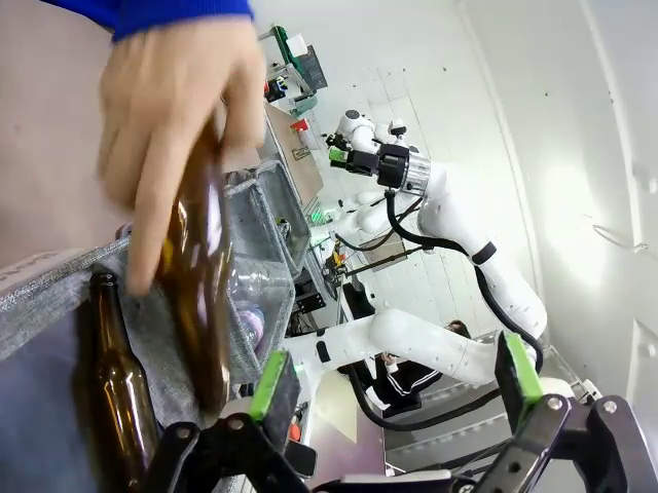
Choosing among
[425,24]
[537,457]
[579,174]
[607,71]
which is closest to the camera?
[537,457]

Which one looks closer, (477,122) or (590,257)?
(590,257)

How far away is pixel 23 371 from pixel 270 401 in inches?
8.93

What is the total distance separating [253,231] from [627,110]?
2.341 m

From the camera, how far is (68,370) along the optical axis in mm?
240

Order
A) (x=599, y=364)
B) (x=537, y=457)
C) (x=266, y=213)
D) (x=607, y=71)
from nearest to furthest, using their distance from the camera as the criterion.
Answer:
(x=537, y=457), (x=266, y=213), (x=607, y=71), (x=599, y=364)

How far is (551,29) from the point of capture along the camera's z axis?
1.982m

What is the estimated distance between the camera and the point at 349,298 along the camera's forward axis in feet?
7.707

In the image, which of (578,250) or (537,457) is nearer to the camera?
(537,457)

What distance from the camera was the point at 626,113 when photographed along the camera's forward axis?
1.648 m

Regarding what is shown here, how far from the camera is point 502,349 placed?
0.125 m

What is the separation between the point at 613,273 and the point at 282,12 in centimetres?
366.7

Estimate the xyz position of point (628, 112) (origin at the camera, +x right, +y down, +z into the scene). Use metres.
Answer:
(1.824, -0.852, 1.630)

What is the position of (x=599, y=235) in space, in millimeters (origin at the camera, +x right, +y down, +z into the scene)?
(2065, -125, 2328)

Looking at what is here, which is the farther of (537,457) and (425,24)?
(425,24)

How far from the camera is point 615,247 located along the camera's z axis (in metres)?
2.171

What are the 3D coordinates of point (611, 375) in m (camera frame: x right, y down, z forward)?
(2.458, 1.078, 2.469)

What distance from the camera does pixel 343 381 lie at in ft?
4.190

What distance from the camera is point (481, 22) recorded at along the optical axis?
108.75 inches

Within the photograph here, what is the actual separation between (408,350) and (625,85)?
83.65 inches

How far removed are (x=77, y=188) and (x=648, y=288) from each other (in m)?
2.914

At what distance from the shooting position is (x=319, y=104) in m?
3.339

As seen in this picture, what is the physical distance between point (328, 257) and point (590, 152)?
2018 millimetres
